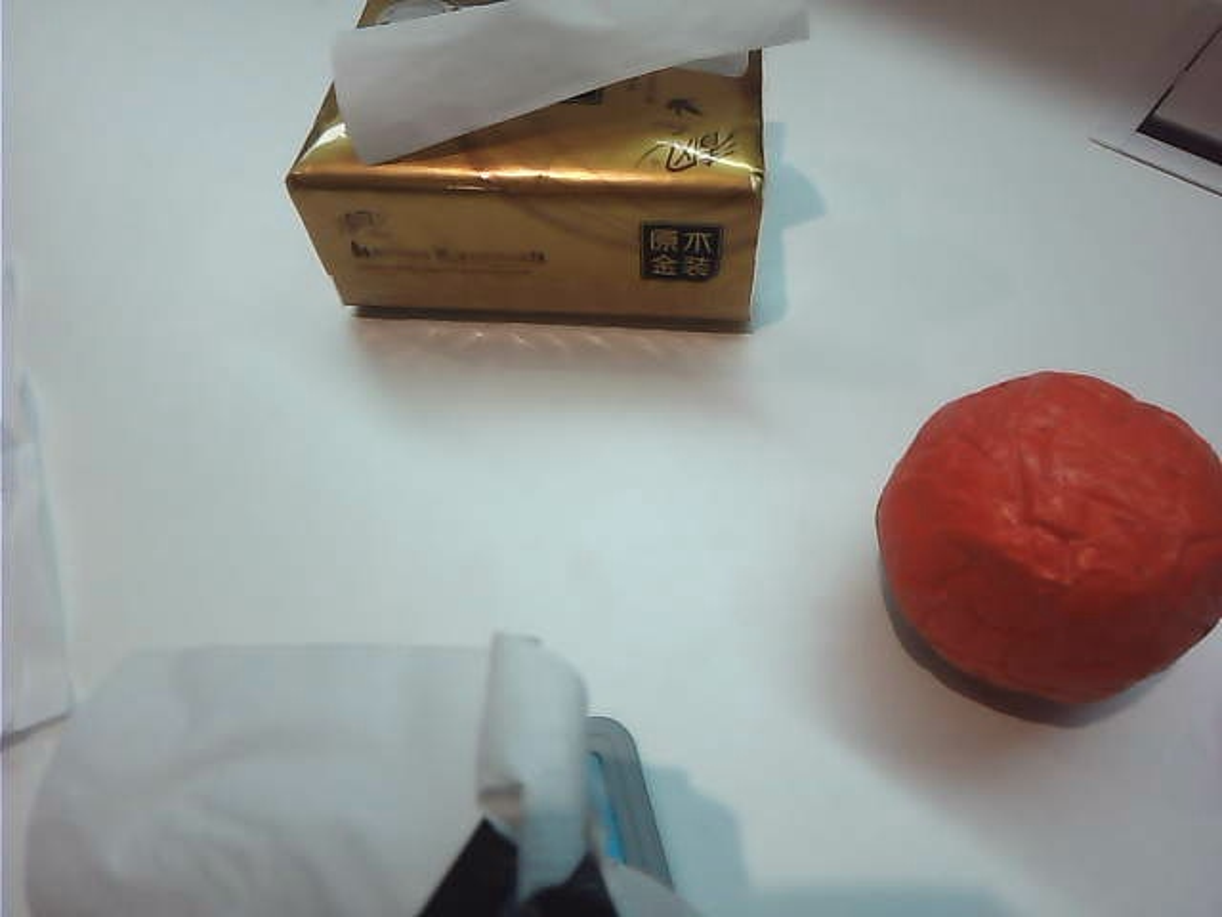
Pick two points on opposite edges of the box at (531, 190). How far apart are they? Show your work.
Real size ≈ 13.1 cm
Edge pixels: (289, 190), (760, 190)
Size in pixels = 760 − 289 = 471 px
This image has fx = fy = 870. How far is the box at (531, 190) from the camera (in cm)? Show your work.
Depth = focal length × real size / size in pixels = 870 × 13.1 / 471 = 24.2 cm
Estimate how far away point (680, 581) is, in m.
0.235
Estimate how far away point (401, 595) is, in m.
0.235
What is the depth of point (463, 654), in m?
0.225
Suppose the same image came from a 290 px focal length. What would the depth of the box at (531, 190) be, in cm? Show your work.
Depth = focal length × real size / size in pixels = 290 × 13.1 / 471 = 8.1 cm
